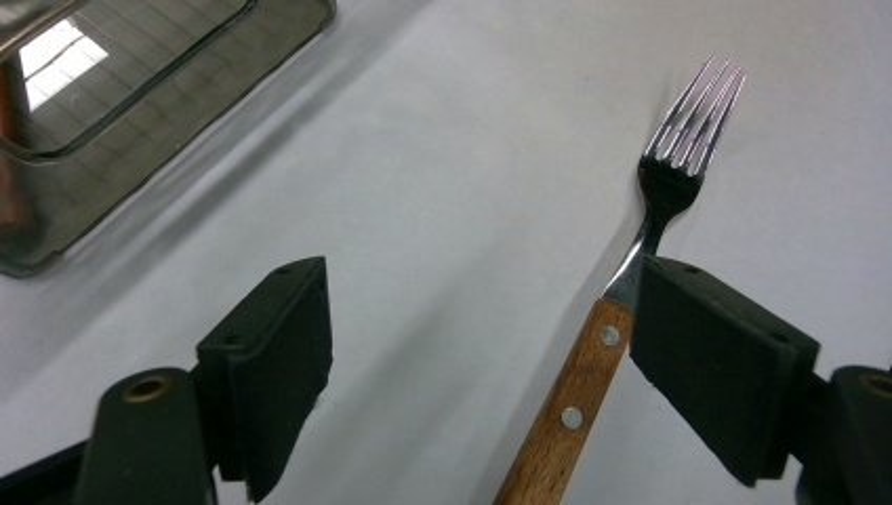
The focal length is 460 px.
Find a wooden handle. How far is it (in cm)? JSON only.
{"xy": [537, 478], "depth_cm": 12.5}
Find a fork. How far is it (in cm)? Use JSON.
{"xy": [680, 150], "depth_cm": 17.4}
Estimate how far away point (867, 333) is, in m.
0.155
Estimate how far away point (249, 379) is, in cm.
6.3
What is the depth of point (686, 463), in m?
0.137
